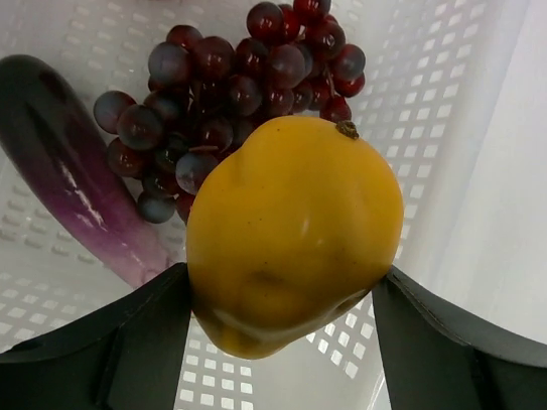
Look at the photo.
Along the camera's viewing axis, the yellow lemon at (294, 223) is 0.102 m out.
The distance from the camera to the purple eggplant at (63, 161) is 0.199 m.
Distance from the fingertips to the white perforated basket at (435, 40): 0.155 m.
The lateral correction needed for the purple eggplant at (63, 161) is to the left.
